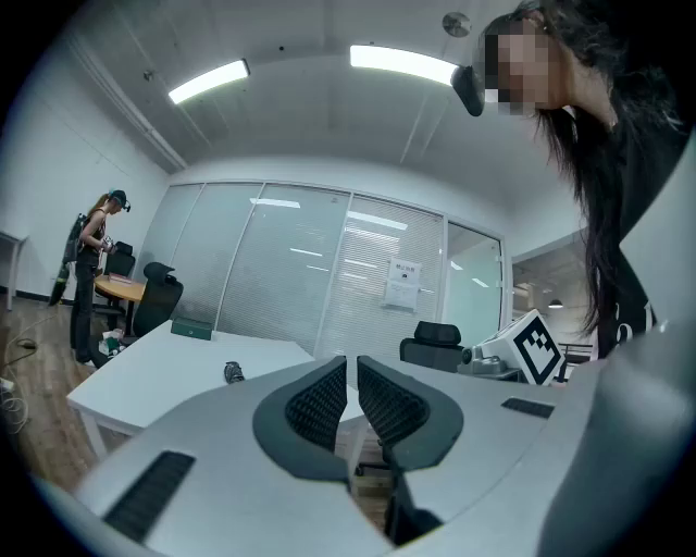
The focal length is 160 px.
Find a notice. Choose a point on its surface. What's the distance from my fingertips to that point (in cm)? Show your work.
Where the fingertips would meet: at (359, 353), depth: about 11.0 cm
Notice: at (405, 288), depth: about 152.0 cm
Forward = object depth - fingertip depth = 152.0 - 11.0 = 141.0 cm
Right of the fingertips: about 53.6 cm
Down from the fingertips: about 4.9 cm
Straight-line distance = sqrt(forward^2 + right^2 + down^2) = sqrt(141.0^2 + 53.6^2 + 4.9^2) = 150.9 cm
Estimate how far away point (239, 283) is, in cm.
147.9
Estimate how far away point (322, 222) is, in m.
1.618
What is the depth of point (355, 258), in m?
1.559
